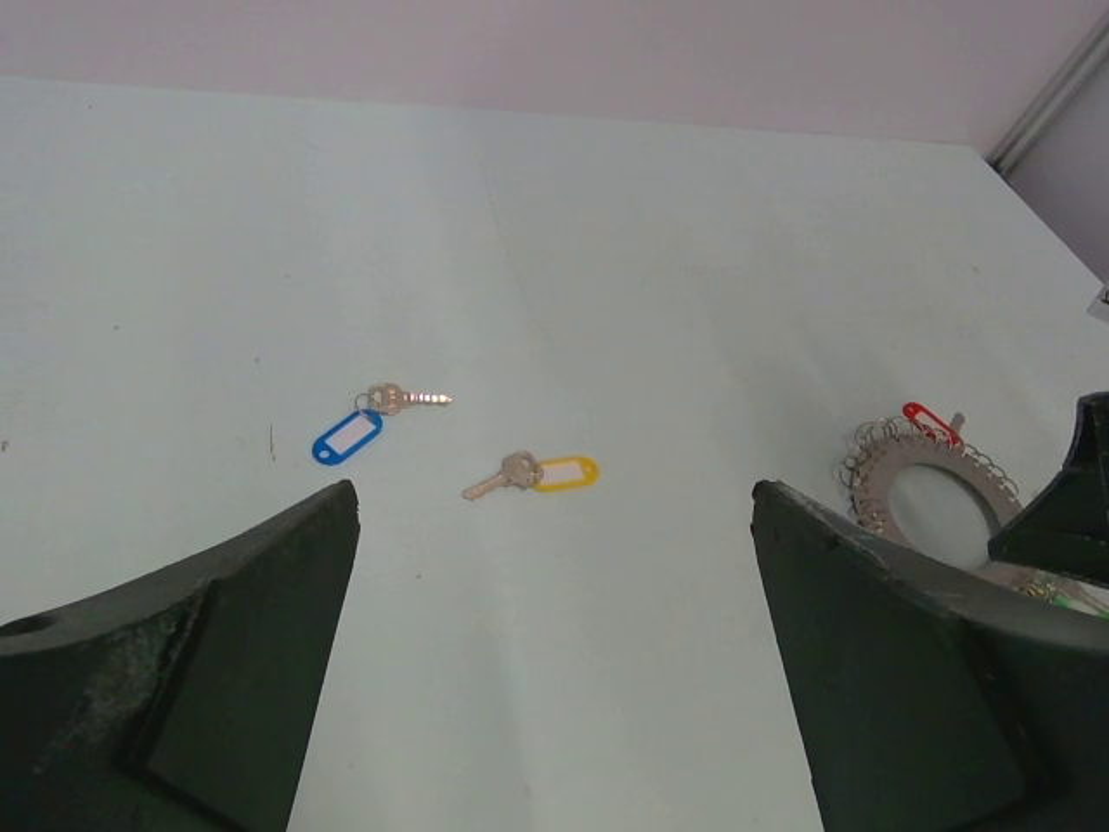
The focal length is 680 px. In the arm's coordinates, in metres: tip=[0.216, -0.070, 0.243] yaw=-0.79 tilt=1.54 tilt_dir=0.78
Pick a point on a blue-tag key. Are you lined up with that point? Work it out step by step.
Blue-tag key: at (356, 432)
Spot straight below the gripper: (461, 746)
Offset right in the picture ≈ -0.082 m
Offset up in the picture ≈ 0.179 m
Picture right, in the arm's axes = (cos(yaw), sin(yaw)) = (cos(-0.79), sin(-0.79)) = (0.704, -0.710)
Picture up, in the arm's axes = (-sin(yaw), cos(yaw)) = (0.710, 0.704)
Move = offset right · picture right + offset up · picture up = -0.082 · (0.704, -0.710) + 0.179 · (0.710, 0.704) = (0.069, 0.184) m
Goal = tip + move = (0.216, -0.070) + (0.069, 0.184) = (0.285, 0.114) m
Length of the move = √(0.069² + 0.184²) = 0.197 m
Lined up (within 0.02 m)? 0.197 ≥ 0.02, so no
